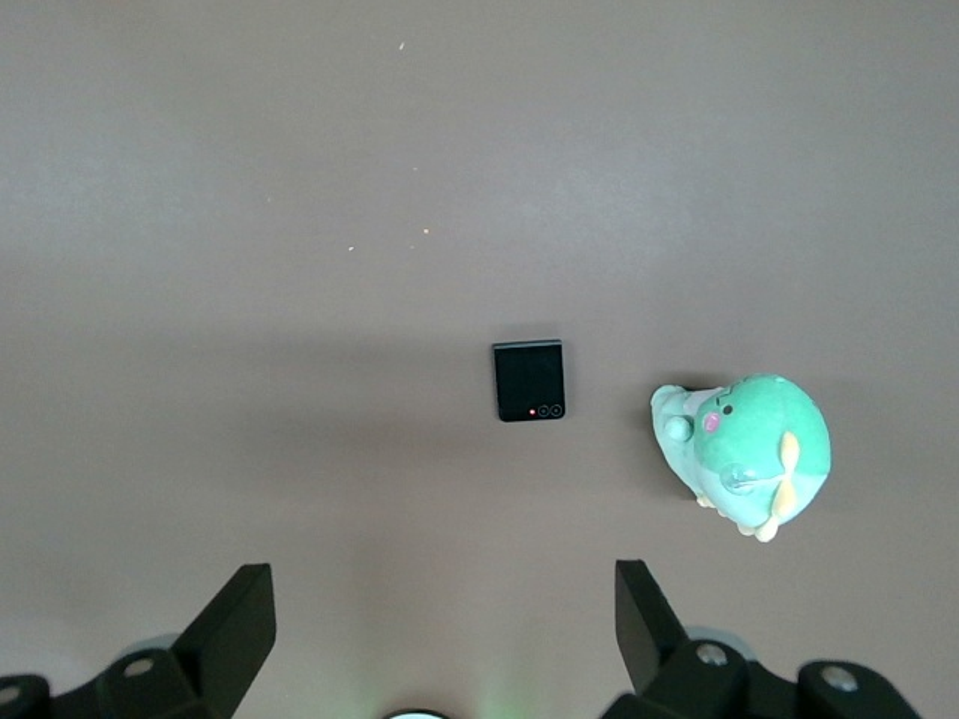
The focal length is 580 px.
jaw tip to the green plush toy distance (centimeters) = 35.5
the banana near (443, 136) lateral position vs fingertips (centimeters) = not in the image
